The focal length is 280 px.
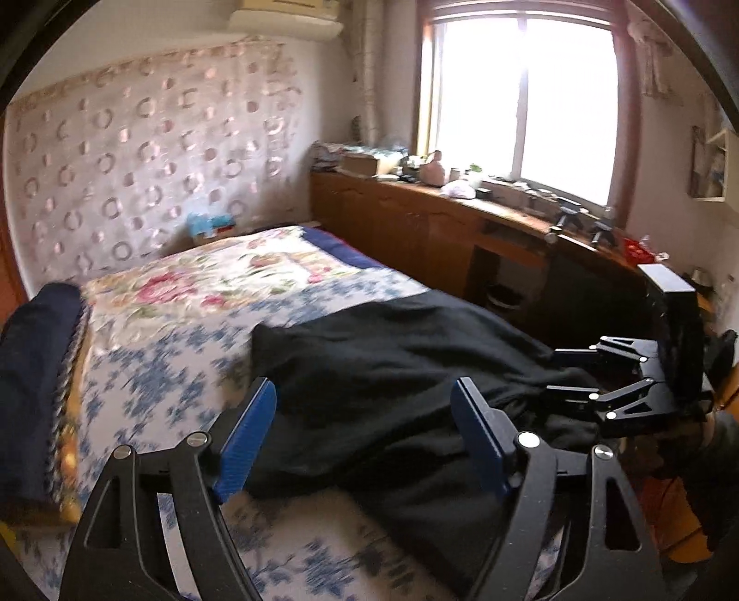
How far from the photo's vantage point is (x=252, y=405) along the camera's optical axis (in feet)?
0.305

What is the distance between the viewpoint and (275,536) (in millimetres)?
147

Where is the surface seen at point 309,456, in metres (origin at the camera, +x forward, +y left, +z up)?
(0.197, 0.041, -0.110)

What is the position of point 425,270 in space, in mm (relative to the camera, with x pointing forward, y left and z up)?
(1562, -351, 229)

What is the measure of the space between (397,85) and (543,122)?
106.3 centimetres

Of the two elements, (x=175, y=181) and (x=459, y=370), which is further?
(x=175, y=181)

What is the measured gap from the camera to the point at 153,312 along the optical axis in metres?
0.791

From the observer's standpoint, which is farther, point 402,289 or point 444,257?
point 444,257

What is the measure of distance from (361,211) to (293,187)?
2.125 ft

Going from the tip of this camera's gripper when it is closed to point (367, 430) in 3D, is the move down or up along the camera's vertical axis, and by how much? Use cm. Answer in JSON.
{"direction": "down", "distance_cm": 5.7}

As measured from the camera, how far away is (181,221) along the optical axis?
159.2 centimetres

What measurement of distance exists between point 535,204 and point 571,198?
24.3cm

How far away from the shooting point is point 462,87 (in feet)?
4.462

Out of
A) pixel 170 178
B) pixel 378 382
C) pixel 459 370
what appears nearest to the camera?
pixel 378 382

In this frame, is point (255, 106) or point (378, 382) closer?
point (378, 382)

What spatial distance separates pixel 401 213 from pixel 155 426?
1.556 metres

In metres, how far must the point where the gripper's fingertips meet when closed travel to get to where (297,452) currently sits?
0.113

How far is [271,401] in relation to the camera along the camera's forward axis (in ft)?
0.357

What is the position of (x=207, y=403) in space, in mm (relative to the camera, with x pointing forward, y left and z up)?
(239, 150, -88)

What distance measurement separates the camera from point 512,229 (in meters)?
1.134

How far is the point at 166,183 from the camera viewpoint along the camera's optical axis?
4.580 feet

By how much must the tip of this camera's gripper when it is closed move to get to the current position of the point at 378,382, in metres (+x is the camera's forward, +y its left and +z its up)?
(0.112, -0.014, -0.026)

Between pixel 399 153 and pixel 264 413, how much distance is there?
197.1 cm

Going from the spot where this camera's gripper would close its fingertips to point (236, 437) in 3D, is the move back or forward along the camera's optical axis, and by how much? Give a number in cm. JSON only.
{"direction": "back", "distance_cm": 5.4}

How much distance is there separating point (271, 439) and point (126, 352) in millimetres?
249

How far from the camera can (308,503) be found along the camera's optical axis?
174 mm

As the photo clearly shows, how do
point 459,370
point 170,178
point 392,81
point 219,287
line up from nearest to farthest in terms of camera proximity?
point 459,370
point 219,287
point 170,178
point 392,81
